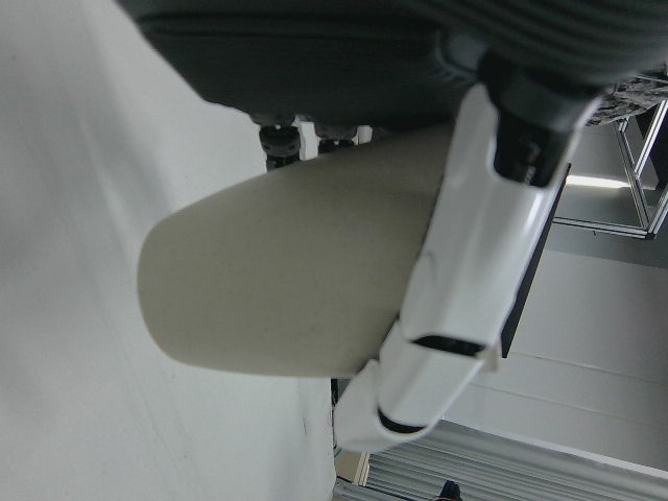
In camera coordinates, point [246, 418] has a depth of 56.2 centimeters.
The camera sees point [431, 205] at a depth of 11.1 centimeters.
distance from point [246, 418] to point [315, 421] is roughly 35.5 centimeters
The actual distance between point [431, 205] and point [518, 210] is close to 3.5 centimeters.
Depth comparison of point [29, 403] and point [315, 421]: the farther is point [315, 421].
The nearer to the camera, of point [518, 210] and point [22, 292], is point [518, 210].
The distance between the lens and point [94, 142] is 26.9 centimeters.
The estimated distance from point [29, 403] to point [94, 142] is 14.6 centimeters.
